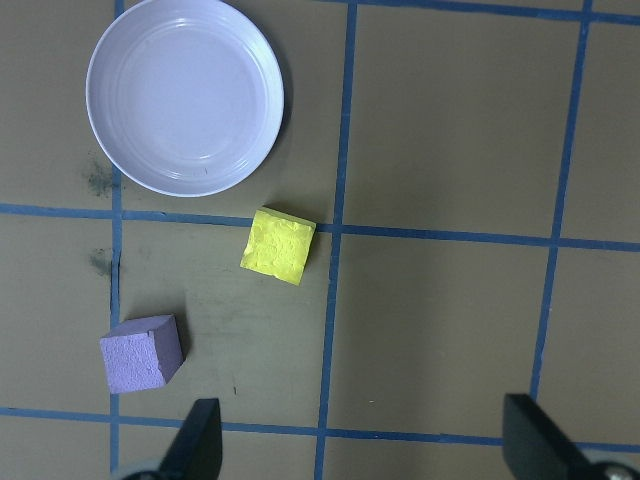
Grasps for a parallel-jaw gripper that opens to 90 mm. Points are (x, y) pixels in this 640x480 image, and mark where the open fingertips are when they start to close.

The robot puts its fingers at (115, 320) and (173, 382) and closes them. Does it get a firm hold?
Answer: Yes

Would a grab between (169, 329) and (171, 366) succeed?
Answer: No

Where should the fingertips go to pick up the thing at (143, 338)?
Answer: [[109, 327], [180, 376]]

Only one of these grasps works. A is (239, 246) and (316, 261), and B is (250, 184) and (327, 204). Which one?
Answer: A

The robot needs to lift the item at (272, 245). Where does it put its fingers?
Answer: [[243, 230], [318, 253]]

